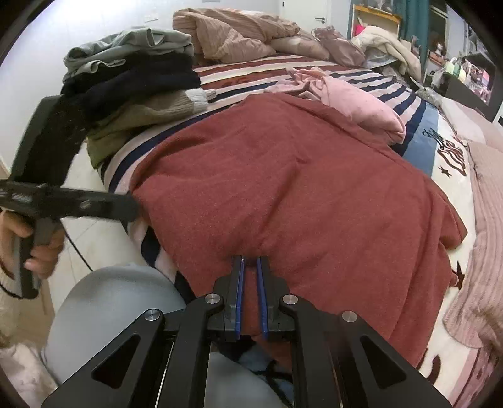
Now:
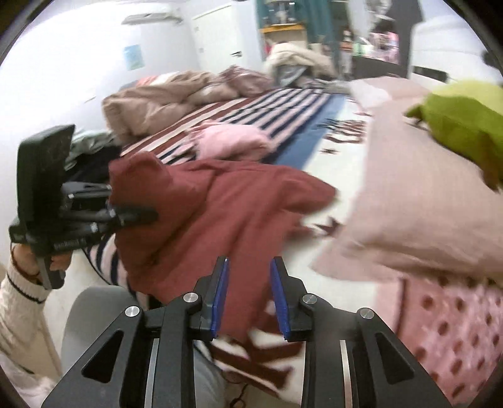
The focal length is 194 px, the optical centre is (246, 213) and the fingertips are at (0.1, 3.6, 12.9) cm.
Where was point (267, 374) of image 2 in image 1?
out of view
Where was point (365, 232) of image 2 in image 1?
[487, 301]
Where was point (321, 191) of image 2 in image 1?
[458, 227]
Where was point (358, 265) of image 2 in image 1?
[468, 329]
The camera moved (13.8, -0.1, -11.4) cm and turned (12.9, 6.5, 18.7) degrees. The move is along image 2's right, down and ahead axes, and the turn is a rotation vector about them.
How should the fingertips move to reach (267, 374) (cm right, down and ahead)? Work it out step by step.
In image 1: out of view, so can't triangulate
Estimated depth ~ 13.9 cm
Right of the camera ~ 2.0 cm
Down from the camera ~ 15.7 cm
From the fingertips = (right, down, depth) - fingertips = (2.0, 15.7, 13.9) - (0.1, 3.6, 12.9) = (1.9, 12.1, 1.0) cm
If I closed now, would that point be between the fingertips? no
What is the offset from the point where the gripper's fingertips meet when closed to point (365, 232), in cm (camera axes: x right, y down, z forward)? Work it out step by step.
In image 1: (487, 301)
Lens distortion: too large to triangulate
Estimated depth ~ 18.8 cm
Right of the camera ~ 13.3 cm
Down from the camera ~ 2.1 cm
From the fingertips = (right, down, depth) - fingertips = (13.3, 2.1, 18.8) - (0.1, 3.6, 12.9) = (13.2, -1.5, 5.9) cm
If I closed now, would that point be between the fingertips? no
